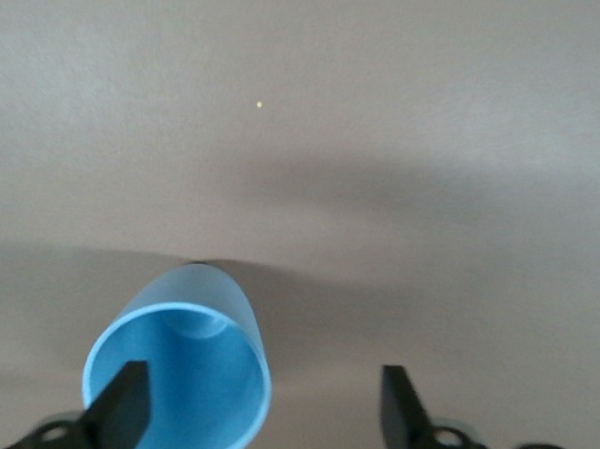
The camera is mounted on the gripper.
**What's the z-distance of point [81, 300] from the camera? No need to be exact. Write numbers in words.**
twenty-nine centimetres

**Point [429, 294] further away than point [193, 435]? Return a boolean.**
true

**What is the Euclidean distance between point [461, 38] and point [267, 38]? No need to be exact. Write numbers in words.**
twelve centimetres

